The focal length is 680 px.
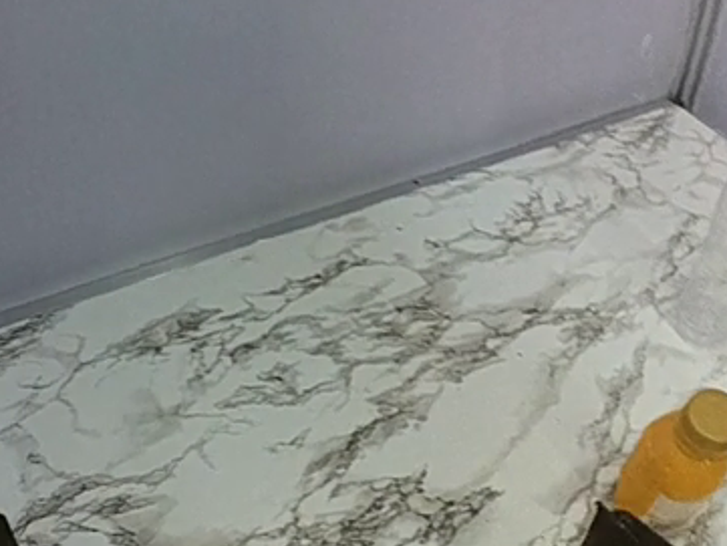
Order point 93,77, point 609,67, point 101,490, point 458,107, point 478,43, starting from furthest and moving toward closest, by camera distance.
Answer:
1. point 609,67
2. point 458,107
3. point 478,43
4. point 93,77
5. point 101,490

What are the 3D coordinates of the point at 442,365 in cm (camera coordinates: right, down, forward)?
(6.3, 7.4, 54.1)

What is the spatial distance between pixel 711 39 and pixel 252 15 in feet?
2.178

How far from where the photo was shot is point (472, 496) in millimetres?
458

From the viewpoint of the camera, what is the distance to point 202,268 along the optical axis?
61.3 centimetres

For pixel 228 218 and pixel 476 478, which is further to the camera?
pixel 228 218

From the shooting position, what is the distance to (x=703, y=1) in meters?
0.792

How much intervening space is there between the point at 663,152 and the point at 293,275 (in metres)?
0.480

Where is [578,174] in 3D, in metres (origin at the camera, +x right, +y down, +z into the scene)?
(0.242, -0.106, 0.730)

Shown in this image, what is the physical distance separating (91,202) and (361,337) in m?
0.260

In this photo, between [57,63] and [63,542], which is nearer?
[63,542]

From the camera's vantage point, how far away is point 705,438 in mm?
357

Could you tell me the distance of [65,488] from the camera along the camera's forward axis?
0.447 meters

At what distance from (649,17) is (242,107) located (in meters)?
0.540

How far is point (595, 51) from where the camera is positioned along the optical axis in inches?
29.70

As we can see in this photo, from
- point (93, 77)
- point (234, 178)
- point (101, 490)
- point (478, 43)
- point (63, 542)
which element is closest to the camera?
point (63, 542)

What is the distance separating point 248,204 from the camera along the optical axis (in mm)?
646

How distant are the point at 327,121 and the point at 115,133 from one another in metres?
0.201

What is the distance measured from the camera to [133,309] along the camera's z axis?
576mm

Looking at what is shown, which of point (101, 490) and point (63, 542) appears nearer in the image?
point (63, 542)

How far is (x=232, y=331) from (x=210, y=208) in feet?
0.433

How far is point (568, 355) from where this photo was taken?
549 mm

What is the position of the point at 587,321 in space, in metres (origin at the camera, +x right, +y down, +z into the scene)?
(0.196, 0.044, 0.577)
